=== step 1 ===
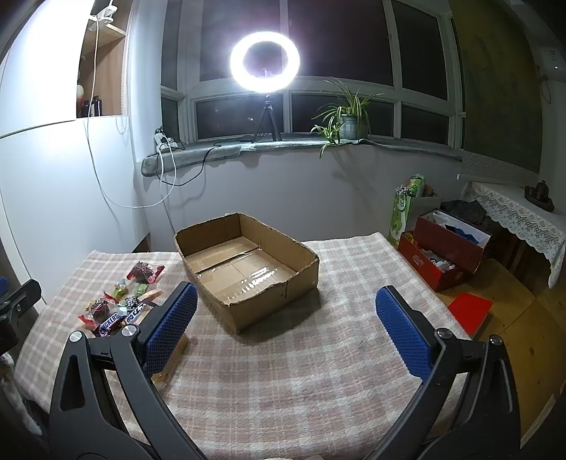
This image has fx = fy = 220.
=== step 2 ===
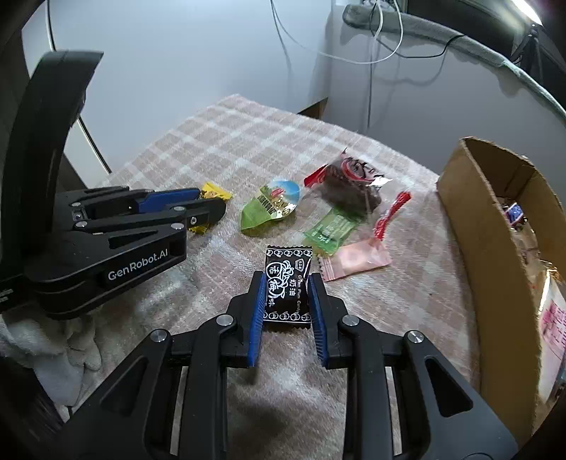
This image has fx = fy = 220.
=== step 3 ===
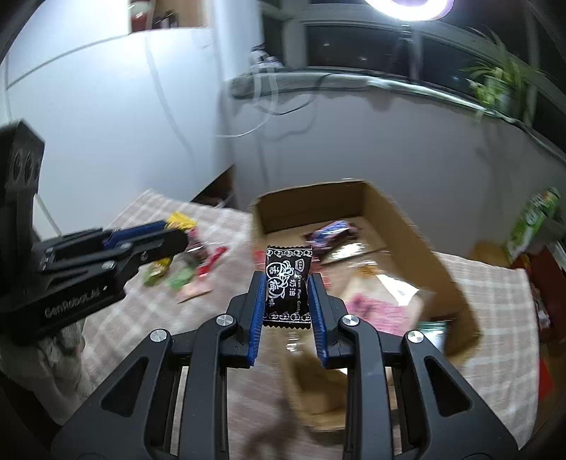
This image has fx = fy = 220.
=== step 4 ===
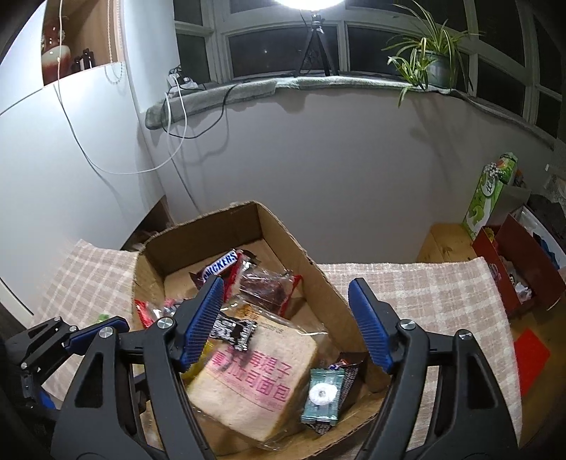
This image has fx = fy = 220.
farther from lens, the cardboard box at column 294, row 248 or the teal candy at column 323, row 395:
the cardboard box
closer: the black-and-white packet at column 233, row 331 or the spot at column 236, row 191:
the black-and-white packet at column 233, row 331
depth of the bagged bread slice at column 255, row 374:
5.3 inches
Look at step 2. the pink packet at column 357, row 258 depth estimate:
5.4 inches
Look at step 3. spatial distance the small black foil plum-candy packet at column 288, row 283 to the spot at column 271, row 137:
24.8 inches
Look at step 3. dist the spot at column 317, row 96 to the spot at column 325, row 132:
4.3 inches
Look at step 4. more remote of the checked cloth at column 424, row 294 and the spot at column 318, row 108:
the spot at column 318, row 108
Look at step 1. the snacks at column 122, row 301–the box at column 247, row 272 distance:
10.2 inches
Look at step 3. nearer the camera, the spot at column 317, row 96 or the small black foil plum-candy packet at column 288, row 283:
the small black foil plum-candy packet at column 288, row 283
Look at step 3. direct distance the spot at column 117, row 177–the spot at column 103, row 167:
1.9 inches
